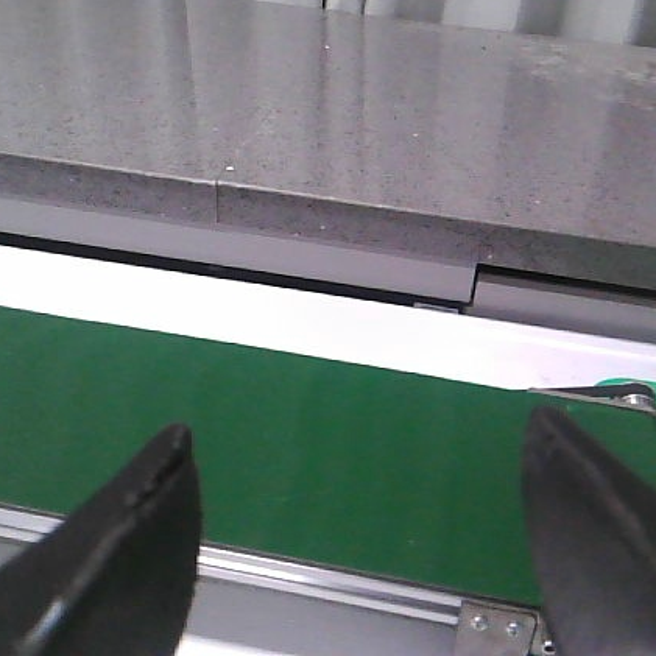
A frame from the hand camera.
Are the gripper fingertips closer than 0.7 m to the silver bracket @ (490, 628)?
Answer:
yes
